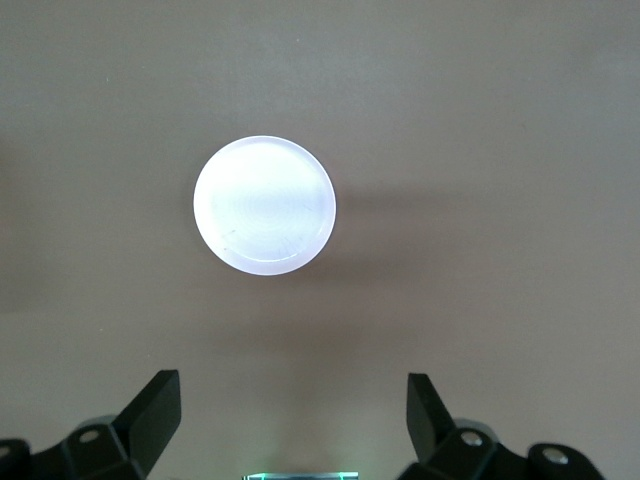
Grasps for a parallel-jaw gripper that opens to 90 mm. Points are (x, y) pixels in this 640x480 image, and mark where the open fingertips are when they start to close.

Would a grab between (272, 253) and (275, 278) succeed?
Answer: Yes

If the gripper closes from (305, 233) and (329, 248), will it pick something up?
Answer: Yes

